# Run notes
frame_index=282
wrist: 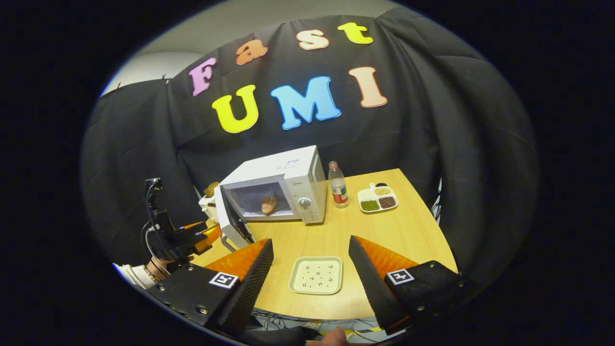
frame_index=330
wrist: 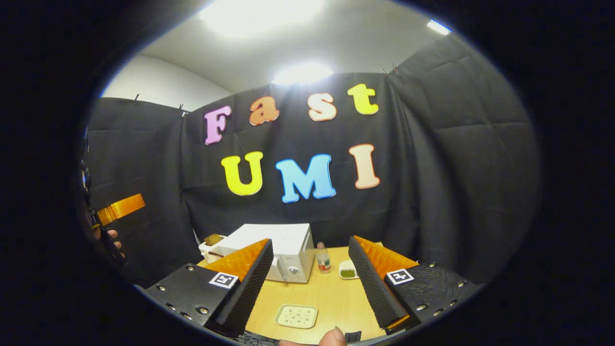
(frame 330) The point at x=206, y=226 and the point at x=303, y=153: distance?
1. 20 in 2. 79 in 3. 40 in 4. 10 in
3
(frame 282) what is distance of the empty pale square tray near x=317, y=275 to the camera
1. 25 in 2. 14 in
2
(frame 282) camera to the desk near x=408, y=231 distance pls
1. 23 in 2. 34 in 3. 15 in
3
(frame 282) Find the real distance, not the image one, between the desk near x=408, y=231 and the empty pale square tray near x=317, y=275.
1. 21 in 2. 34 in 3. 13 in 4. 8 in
3
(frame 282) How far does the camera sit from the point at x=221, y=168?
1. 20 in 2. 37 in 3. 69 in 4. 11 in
2
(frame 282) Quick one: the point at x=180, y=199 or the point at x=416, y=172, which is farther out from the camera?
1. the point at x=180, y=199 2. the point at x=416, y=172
1
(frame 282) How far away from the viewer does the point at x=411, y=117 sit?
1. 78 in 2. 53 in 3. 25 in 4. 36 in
3
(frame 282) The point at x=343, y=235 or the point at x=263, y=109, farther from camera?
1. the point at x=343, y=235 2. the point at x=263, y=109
2
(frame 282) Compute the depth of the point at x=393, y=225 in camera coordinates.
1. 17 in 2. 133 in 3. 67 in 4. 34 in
1
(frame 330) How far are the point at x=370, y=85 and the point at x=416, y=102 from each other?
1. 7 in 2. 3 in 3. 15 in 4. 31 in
3
